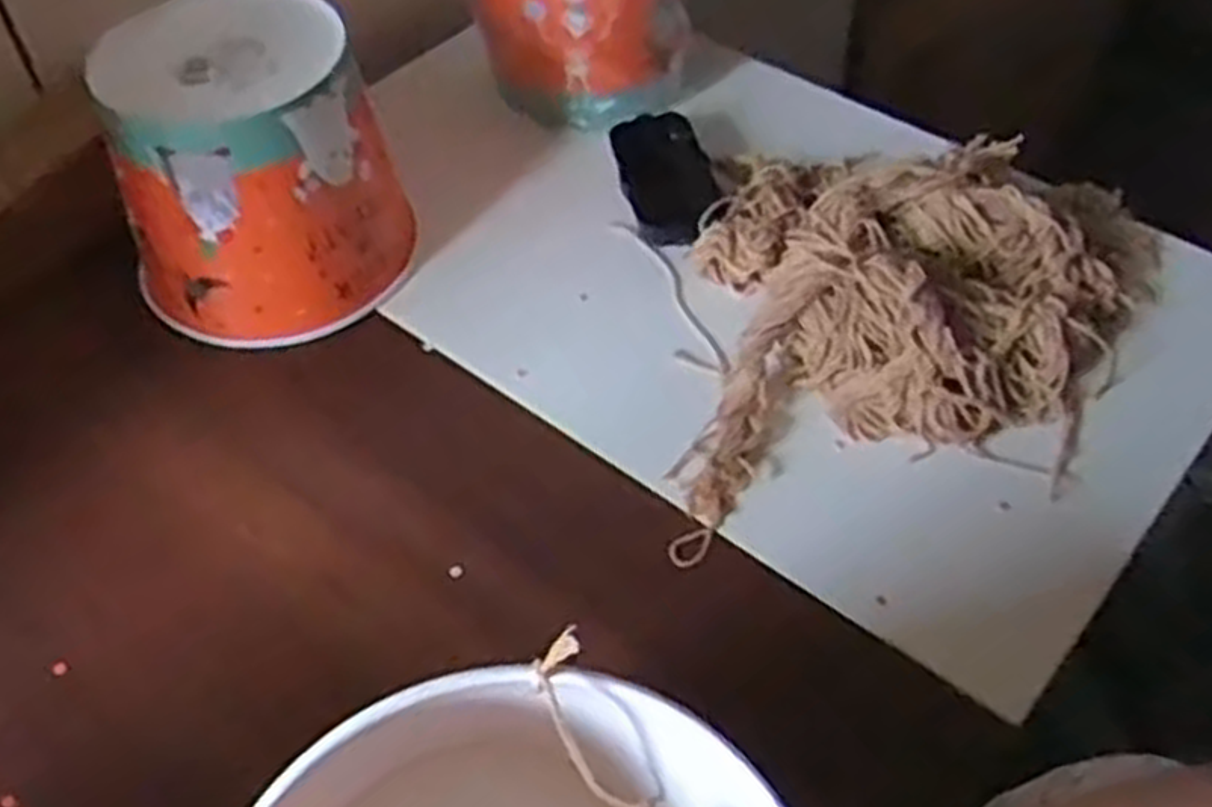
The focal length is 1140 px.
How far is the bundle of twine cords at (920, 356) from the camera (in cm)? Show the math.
Edge pixels: (692, 257), (1160, 257)
Physical size ≈ 24.0 cm
Size in the image = 1160 - 692 = 468 px
Depth = focal length · physical size / size in the image = 1140 · 24.0 / 468 = 58.5 cm
